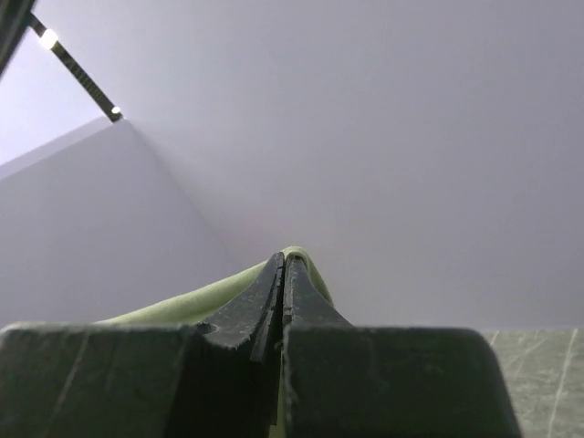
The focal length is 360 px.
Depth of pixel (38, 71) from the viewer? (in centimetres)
96 centimetres

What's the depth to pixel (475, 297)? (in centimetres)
82 centimetres

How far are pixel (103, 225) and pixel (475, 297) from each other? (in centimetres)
91 centimetres

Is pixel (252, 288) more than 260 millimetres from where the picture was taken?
nope

